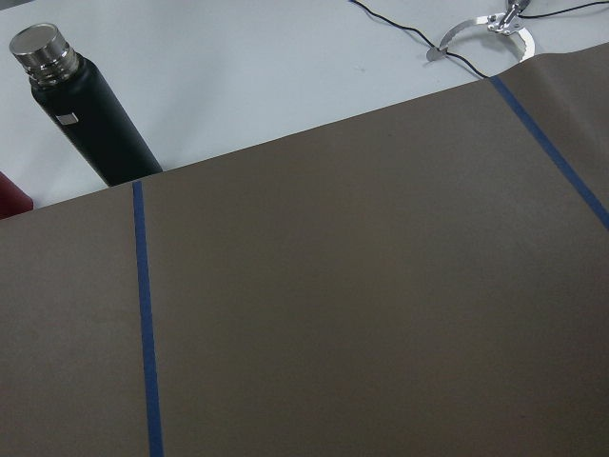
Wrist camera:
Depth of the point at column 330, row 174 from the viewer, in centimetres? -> ~39.3 centimetres.
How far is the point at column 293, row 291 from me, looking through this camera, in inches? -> ~13.8 inches.
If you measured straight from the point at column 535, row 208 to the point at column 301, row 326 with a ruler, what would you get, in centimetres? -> ~20.6 centimetres.
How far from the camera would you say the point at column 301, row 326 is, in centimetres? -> ~33.8 centimetres.
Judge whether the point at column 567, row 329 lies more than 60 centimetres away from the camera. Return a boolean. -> False
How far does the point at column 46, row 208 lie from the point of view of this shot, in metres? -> ~0.431 metres.
